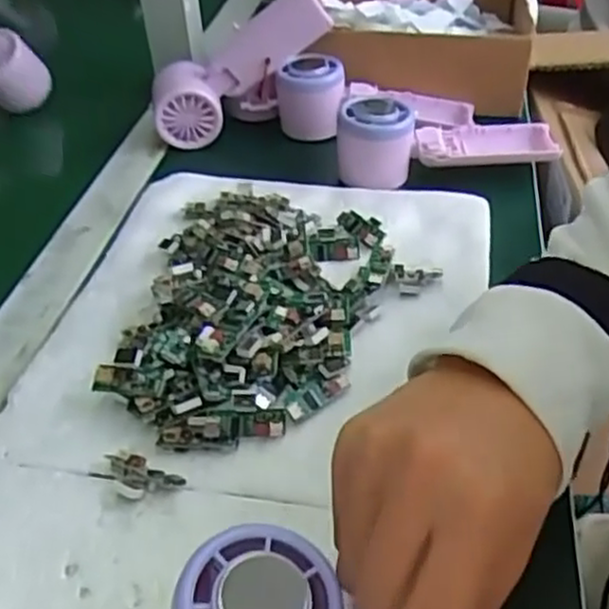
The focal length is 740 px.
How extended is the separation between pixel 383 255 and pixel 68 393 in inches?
7.79

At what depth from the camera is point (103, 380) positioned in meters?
0.375

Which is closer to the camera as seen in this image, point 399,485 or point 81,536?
point 399,485

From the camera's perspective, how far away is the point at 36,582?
31.7 cm

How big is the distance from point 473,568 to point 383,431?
0.174ft

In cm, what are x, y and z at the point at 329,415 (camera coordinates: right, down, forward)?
(1.3, 5.6, 37.6)

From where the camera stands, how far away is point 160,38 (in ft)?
2.169

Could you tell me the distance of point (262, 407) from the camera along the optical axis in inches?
14.84

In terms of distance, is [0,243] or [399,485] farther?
[0,243]

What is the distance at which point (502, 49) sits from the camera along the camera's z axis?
0.611m

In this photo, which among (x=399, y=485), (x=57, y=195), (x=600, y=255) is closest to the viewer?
(x=399, y=485)

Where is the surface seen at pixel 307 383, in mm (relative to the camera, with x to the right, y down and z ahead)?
(2, 41, 385)

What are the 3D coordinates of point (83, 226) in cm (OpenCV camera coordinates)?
(-15.6, -5.5, 53.1)

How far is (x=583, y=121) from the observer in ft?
2.232

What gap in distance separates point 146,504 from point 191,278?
136mm

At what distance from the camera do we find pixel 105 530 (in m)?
0.335

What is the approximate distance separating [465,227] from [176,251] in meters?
0.191

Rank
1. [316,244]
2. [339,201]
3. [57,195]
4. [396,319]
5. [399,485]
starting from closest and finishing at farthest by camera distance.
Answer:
[399,485], [396,319], [316,244], [339,201], [57,195]

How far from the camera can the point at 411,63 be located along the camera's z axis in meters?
0.637

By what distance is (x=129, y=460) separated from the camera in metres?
0.357

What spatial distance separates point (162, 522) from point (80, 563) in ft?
0.122

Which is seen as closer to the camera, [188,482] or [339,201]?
[188,482]

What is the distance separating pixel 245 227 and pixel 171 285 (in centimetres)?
7.7
